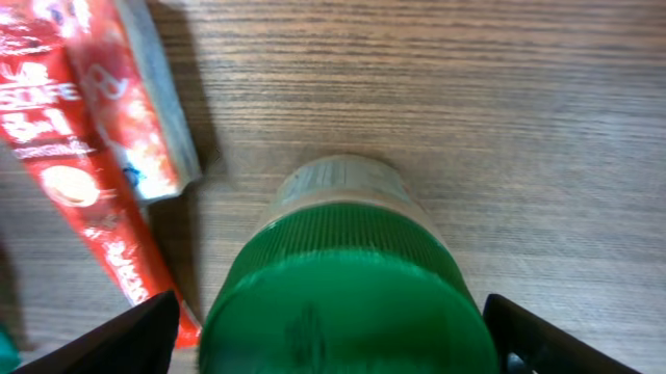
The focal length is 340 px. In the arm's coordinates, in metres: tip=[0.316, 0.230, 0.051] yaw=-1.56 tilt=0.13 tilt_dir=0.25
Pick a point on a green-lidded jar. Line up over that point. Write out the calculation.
Green-lidded jar: pixel (346, 300)
Where the gripper would land: (334, 223)
Gap right in the image ≈ 0.004 m
Gap up in the image ≈ 0.019 m (measured in the arm's xy plane; from this camera angle, the point appears below the landing spot)
Image right, in the arm's axes = (cos(yaw), sin(yaw)) = (cos(-1.56), sin(-1.56)) = (0.011, -1.000)
Image up, in the arm's axes = (-sin(yaw), cos(yaw)) = (1.000, 0.011)
Move = gap right * image right + gap up * image up = 0.004 * (0.011, -1.000) + 0.019 * (1.000, 0.011) = (0.019, -0.004) m
Goal = tip + move = (0.316, 0.230) + (0.019, -0.004) = (0.335, 0.226) m
Length of the move = sqrt(0.019^2 + (-0.004)^2) = 0.019 m
Lined up to begin with (within 0.02 m)? 0.019 < 0.02, so yes
